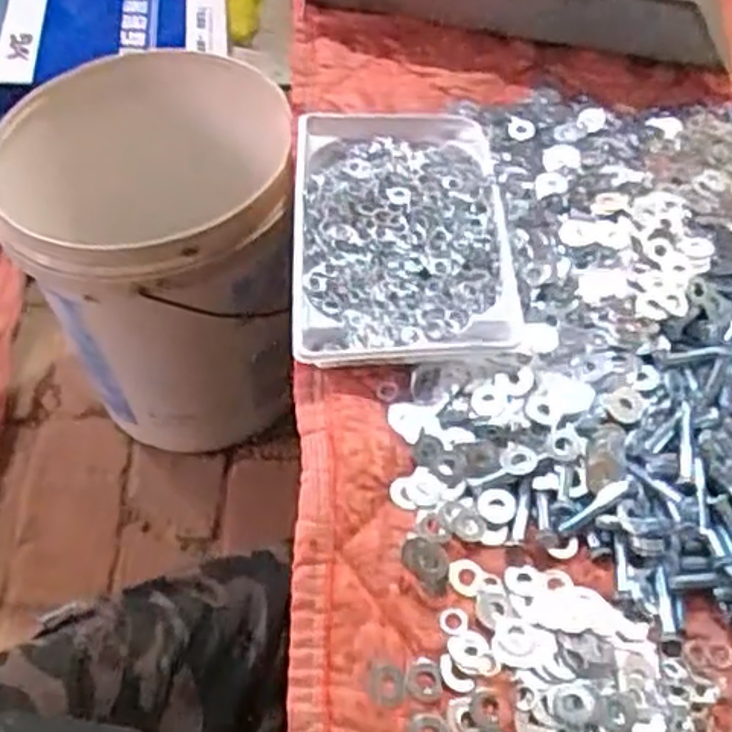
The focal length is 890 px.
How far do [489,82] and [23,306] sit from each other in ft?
2.175

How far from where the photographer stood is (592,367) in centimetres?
58.3

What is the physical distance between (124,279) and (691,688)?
1.736ft

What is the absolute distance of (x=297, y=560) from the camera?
19.93 inches

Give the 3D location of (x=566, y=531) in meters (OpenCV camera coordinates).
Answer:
(0.118, 0.097, 0.537)

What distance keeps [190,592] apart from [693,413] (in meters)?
0.339

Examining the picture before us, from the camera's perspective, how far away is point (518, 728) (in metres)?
0.476

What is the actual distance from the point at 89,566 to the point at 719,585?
677 millimetres

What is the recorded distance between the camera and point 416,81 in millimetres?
758

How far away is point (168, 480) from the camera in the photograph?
1.029 metres

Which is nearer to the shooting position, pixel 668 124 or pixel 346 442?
pixel 346 442

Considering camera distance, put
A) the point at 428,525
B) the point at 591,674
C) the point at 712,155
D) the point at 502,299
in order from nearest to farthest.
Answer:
the point at 591,674 < the point at 428,525 < the point at 502,299 < the point at 712,155

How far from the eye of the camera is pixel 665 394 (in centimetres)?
57.4

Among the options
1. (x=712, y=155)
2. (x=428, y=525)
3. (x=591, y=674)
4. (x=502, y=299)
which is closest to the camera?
(x=591, y=674)

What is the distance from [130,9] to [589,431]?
82.5 cm

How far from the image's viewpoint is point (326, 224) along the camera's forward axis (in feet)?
2.087

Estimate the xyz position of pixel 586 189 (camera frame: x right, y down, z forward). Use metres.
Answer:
(0.166, -0.133, 0.674)

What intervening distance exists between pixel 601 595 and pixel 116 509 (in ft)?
2.109

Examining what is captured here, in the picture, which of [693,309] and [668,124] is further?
[668,124]

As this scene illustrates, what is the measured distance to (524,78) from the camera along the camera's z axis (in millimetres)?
786

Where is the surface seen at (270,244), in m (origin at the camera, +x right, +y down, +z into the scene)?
(-0.087, -0.111, 0.803)

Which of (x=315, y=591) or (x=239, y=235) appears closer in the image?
(x=315, y=591)

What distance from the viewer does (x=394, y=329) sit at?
1.964 feet
